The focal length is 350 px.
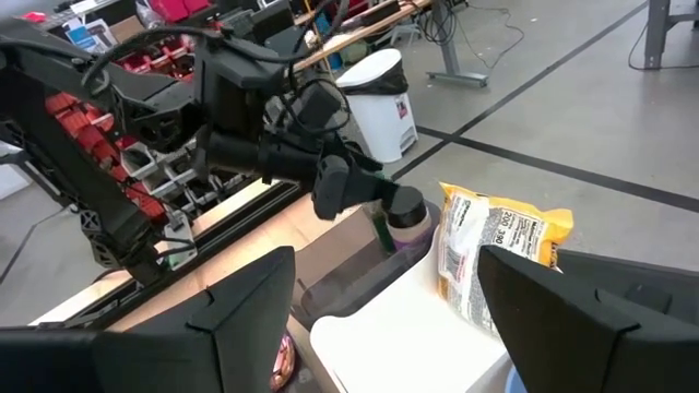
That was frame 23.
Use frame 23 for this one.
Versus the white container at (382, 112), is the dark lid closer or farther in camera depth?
closer

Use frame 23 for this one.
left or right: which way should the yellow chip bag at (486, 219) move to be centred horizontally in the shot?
left

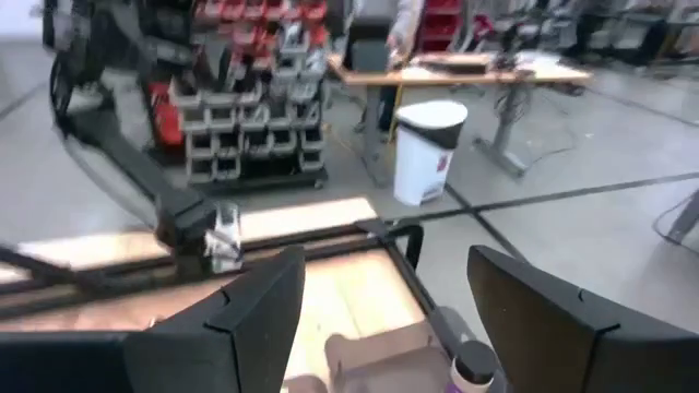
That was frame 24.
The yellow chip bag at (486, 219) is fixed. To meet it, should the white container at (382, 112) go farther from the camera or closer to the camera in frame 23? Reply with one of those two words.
closer

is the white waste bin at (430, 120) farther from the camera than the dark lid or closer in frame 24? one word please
farther

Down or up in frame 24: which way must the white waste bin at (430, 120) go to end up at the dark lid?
down

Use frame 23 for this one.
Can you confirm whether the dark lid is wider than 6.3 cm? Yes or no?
no

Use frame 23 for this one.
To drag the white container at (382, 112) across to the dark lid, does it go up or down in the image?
down

